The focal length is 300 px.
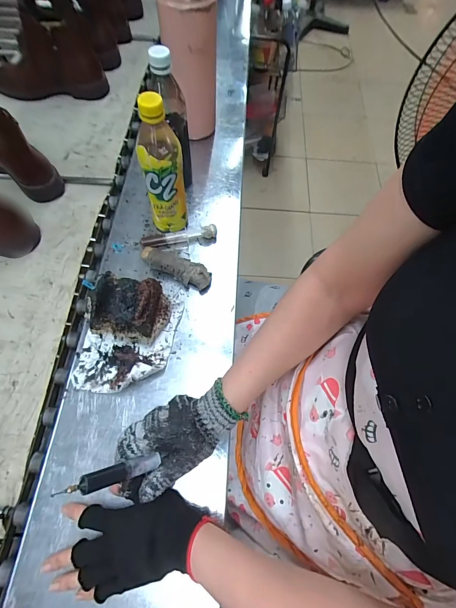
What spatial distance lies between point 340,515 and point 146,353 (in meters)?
0.30

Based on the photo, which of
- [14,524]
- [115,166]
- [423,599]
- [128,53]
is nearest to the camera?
[423,599]

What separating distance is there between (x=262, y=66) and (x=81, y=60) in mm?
780

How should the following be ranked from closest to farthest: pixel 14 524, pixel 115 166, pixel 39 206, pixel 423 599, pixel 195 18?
pixel 423 599 → pixel 14 524 → pixel 195 18 → pixel 39 206 → pixel 115 166

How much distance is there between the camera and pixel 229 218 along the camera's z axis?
592 mm

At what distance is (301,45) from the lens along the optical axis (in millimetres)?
1959

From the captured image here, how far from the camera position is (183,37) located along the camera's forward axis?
1.713 ft

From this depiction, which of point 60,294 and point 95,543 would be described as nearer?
point 95,543

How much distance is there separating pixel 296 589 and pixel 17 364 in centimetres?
45.1

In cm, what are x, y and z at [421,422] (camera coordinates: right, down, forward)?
(10.6, 6.5, 16.7)

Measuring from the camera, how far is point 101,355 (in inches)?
17.31

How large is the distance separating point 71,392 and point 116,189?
0.42 m

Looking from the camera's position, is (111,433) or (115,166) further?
(115,166)

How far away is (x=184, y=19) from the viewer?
48.0cm

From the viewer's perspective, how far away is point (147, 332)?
0.41 metres

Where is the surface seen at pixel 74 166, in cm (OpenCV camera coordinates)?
(-32.5, -29.1, 64.4)

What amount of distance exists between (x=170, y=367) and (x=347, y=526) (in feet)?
0.91

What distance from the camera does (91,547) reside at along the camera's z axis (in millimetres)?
329

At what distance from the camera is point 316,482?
317mm

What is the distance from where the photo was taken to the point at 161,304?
17.77 inches

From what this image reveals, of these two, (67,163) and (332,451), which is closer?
(332,451)

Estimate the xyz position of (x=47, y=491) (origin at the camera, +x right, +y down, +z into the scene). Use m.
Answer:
(-0.216, 0.225, 0.364)

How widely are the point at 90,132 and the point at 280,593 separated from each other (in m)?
0.84
